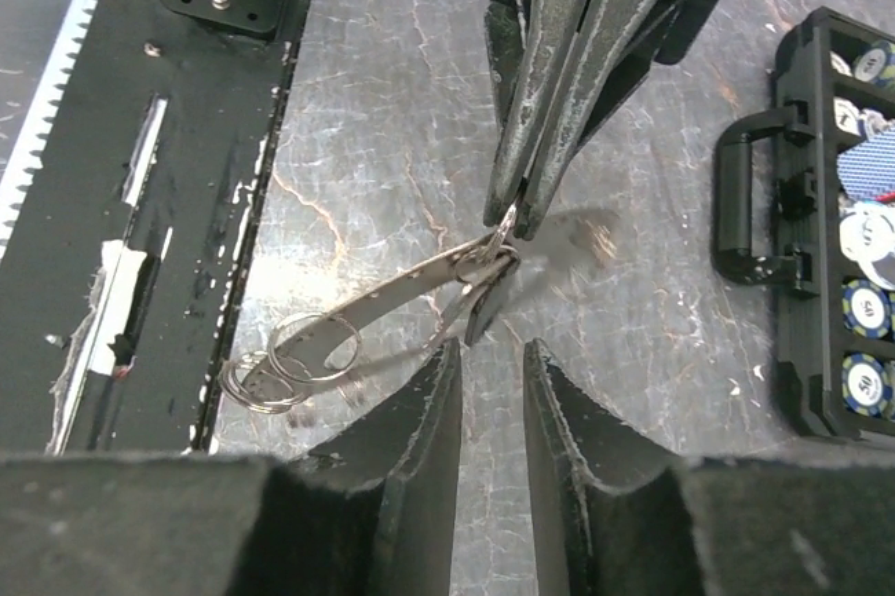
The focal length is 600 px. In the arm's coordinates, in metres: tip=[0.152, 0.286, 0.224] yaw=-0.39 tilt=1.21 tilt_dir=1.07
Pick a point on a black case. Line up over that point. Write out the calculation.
Black case: at (807, 270)
Going straight down, the gripper lands at: (391, 418)
Gap right in the image ≈ 0.262 m
Gap up in the image ≈ 0.098 m
Image right, in the arm's axes = (cos(yaw), sin(yaw)) = (cos(-0.39), sin(-0.39)) = (0.925, -0.380)
Image up, in the arm's axes = (-sin(yaw), cos(yaw)) = (0.380, 0.925)
Move = gap right · image right + gap up · image up = 0.262 · (0.925, -0.380) + 0.098 · (0.380, 0.925) = (0.280, -0.009) m
New position = tip + move = (0.152, 0.286) + (0.280, -0.009) = (0.432, 0.277) m
Distance to move = √(0.280² + (-0.009)²) = 0.280 m
Already lined up (within 0.02 m)? 0.280 ≥ 0.02, so no
